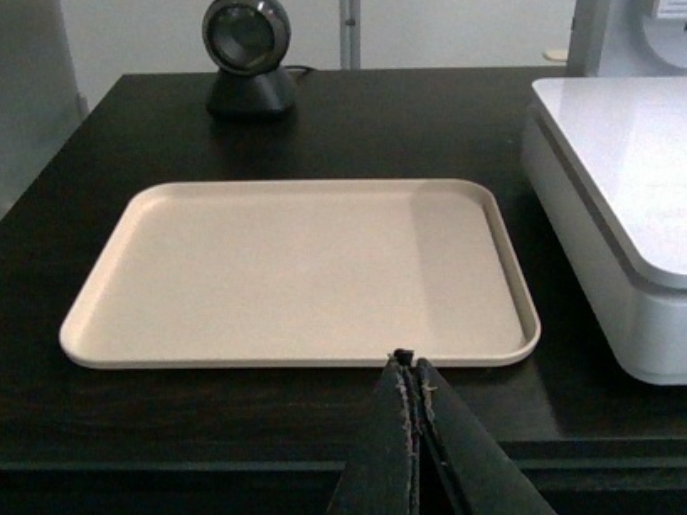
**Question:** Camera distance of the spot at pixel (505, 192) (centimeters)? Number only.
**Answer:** 58.0

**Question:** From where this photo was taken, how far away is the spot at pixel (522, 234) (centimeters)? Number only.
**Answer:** 52.6

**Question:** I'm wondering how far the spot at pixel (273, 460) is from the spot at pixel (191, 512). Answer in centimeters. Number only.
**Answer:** 6.3

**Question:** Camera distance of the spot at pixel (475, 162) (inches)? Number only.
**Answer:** 24.7

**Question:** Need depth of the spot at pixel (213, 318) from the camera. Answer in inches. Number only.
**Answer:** 17.9

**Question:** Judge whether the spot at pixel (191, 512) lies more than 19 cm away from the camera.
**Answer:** Yes

